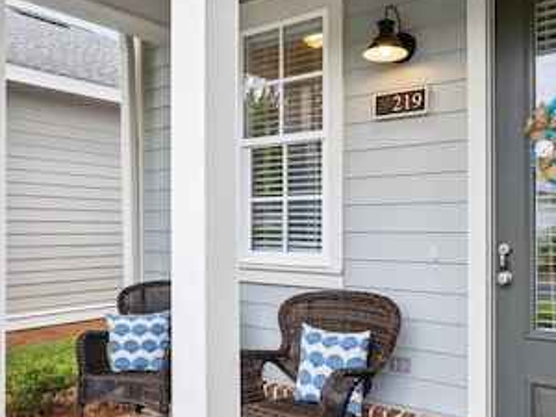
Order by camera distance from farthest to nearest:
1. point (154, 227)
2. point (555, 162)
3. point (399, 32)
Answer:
point (154, 227) → point (399, 32) → point (555, 162)

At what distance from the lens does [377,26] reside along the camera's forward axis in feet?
11.2

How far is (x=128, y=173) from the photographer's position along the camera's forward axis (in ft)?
15.3

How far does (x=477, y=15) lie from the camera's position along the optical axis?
3038mm

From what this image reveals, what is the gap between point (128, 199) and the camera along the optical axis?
15.2ft

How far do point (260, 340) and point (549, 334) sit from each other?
1794mm

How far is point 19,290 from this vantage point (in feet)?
24.2

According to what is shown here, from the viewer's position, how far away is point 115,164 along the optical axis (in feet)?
28.4

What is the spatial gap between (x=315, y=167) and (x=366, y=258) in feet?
2.26

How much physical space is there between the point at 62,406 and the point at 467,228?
313 cm

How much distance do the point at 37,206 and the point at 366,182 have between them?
5621mm

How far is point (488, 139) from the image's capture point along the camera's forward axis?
2957mm

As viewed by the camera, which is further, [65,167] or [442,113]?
[65,167]

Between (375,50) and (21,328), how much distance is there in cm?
619

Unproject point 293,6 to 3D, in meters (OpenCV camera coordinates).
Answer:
(0.10, -1.26, 3.78)

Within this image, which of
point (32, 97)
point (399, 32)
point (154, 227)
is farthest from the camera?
point (32, 97)

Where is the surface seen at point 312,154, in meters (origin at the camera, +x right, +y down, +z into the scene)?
(0.21, -0.33, 3.72)

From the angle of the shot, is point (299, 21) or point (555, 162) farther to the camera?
point (299, 21)

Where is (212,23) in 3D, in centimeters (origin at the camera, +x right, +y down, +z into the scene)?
(-22, -61, 197)

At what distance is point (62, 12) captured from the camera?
12.8ft

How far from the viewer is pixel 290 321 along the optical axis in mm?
3436

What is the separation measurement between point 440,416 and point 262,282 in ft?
4.61

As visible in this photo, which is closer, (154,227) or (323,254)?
(323,254)
